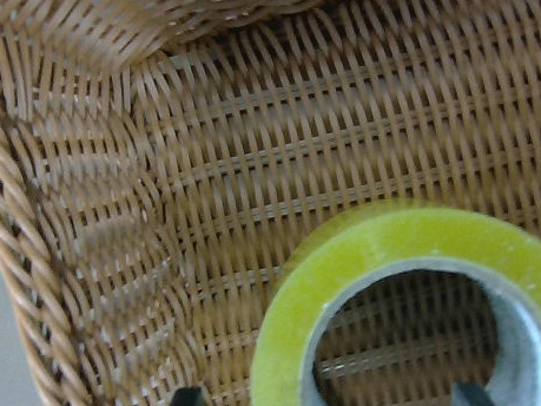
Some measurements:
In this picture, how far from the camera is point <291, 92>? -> 22.7cm.
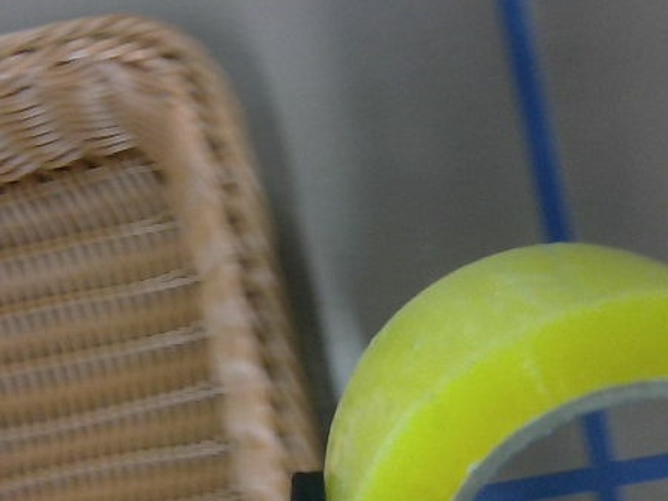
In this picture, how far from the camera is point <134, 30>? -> 22.8cm.
